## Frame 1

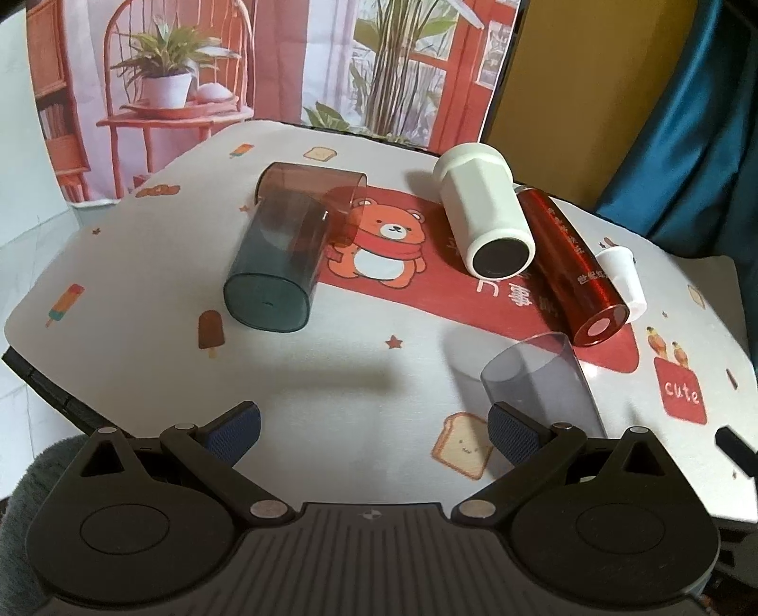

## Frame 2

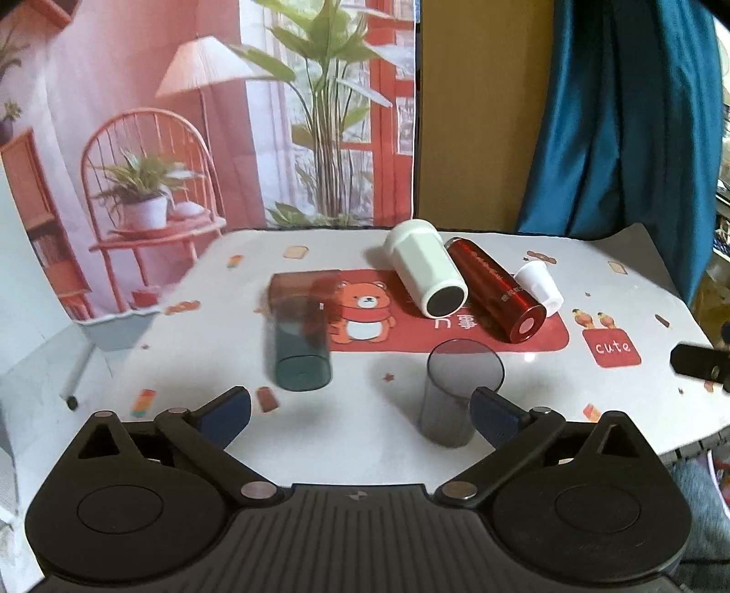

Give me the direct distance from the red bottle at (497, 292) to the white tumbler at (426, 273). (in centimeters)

9.8

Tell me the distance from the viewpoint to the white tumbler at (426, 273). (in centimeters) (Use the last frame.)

43.5

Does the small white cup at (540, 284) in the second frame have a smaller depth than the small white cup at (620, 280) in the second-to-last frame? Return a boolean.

false

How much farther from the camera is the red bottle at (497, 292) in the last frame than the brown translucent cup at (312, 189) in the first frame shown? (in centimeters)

14.5

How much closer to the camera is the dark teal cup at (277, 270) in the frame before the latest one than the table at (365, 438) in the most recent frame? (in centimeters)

10.7

